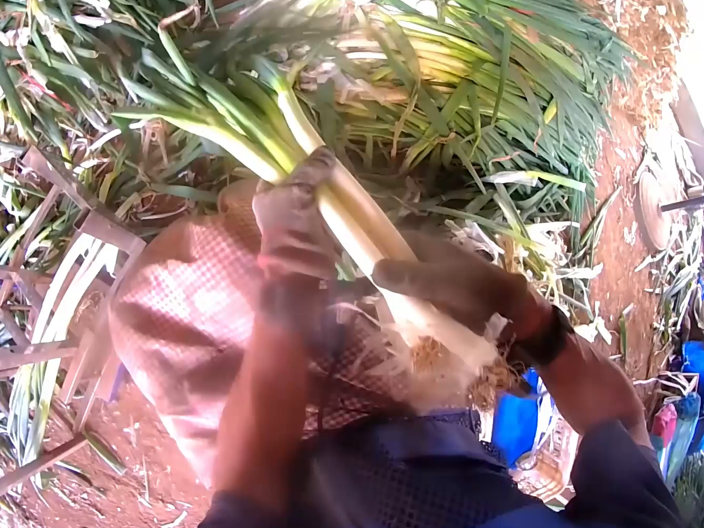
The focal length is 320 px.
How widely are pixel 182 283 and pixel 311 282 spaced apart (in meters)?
0.173

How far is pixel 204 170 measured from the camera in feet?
2.612

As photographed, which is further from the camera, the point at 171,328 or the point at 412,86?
the point at 412,86

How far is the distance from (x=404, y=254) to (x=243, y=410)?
0.198 meters

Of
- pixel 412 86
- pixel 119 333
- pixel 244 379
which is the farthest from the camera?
pixel 412 86

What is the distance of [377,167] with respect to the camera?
2.866 feet

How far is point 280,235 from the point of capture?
28.0 centimetres

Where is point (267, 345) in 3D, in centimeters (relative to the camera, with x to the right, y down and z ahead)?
(-7.2, 6.9, 26.4)

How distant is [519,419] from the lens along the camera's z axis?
67.0cm

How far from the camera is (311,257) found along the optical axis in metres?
0.288

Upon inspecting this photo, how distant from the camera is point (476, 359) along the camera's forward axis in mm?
218

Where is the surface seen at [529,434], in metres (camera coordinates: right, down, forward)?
(0.494, 0.459, 0.702)

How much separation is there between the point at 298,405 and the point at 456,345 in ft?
0.481

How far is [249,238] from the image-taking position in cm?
34.8

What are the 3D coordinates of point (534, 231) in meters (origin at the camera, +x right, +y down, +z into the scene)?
(0.563, -0.106, 0.886)

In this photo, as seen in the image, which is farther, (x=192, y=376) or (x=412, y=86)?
(x=412, y=86)

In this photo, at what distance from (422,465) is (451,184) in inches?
32.29

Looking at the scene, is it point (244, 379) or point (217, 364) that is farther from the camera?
point (217, 364)

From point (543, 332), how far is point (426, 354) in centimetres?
11.8

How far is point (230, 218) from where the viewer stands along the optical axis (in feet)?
1.151

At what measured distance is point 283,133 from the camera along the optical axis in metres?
0.366

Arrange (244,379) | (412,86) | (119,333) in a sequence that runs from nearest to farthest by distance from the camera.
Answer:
1. (244,379)
2. (119,333)
3. (412,86)

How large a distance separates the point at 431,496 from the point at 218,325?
0.958ft
